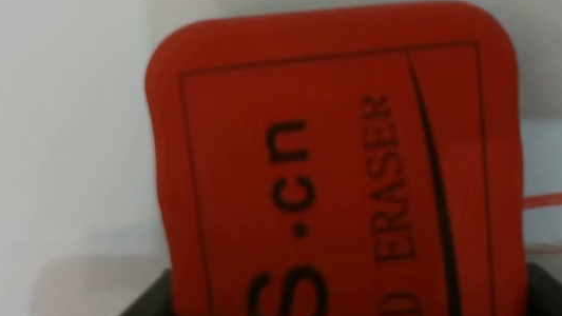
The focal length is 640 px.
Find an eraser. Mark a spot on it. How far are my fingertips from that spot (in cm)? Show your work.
Where the fingertips would meet: pixel (347, 296), depth: about 12.0 cm
Eraser: pixel (332, 200), depth: about 9.5 cm
Forward = object depth - fingertip depth = 9.5 - 12.0 = -2.5 cm
Right of the fingertips: about -0.3 cm
Down from the fingertips: about -2.0 cm
Distance = sqrt(forward^2 + right^2 + down^2) = sqrt((-2.5)^2 + (-0.3)^2 + (-2.0)^2) = 3.2 cm
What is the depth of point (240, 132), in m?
0.093
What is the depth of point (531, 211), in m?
0.120
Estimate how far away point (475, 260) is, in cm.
9.7
